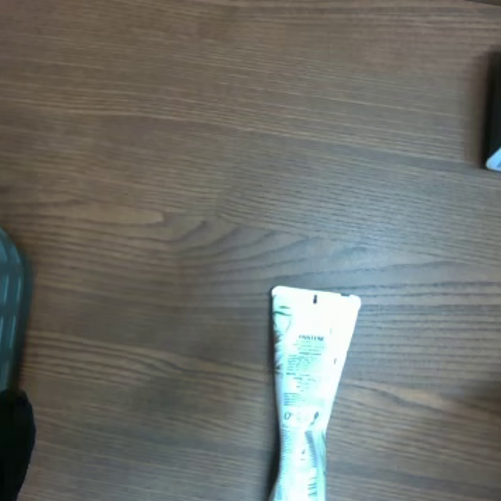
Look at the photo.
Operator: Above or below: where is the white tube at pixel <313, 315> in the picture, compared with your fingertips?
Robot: The white tube at pixel <313, 315> appears above the fingertips in the picture.
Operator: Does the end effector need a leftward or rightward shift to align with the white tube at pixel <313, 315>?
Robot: right
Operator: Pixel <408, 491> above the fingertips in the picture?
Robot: No.
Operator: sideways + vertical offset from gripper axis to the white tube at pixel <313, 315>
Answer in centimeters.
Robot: It's 4.2 centimeters to the right and 14.7 centimeters down.
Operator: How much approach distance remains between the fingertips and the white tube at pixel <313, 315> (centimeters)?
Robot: 26.0 centimeters more.
